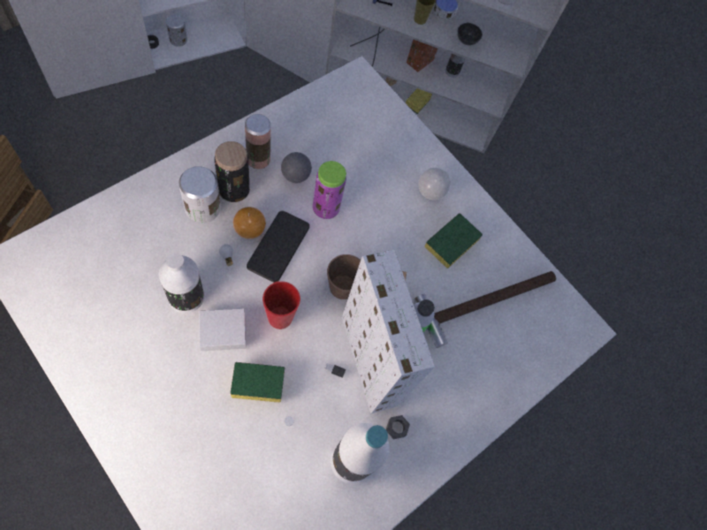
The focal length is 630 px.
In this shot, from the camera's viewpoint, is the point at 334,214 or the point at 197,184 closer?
the point at 197,184

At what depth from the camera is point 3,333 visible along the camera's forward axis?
2.069m

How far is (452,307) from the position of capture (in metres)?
1.284

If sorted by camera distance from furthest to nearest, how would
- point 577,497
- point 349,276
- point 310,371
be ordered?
1. point 577,497
2. point 349,276
3. point 310,371

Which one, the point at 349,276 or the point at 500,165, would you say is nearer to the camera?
the point at 349,276

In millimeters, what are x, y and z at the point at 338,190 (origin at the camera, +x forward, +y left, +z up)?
(1247, 31, 148)

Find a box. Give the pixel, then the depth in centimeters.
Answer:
[385,332], 96.1 centimeters

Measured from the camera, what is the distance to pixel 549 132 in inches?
106.46

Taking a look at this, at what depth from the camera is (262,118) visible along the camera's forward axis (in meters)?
1.280

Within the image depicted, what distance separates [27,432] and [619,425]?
6.454 ft

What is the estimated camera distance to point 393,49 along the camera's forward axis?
247.4 cm

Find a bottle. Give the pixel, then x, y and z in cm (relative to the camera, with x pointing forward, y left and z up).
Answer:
(360, 452), at (94.5, -1.0, -28.3)

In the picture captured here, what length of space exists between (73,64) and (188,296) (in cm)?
161.8

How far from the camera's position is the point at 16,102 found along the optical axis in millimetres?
2429

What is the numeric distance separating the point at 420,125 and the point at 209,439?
0.849 metres

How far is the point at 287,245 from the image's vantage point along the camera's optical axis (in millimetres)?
1311

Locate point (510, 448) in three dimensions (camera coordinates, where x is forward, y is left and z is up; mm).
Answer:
(2128, -532, -622)

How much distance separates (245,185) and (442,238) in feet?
1.412

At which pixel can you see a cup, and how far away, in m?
(342, 275), 1.304 m

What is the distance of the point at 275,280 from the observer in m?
1.275
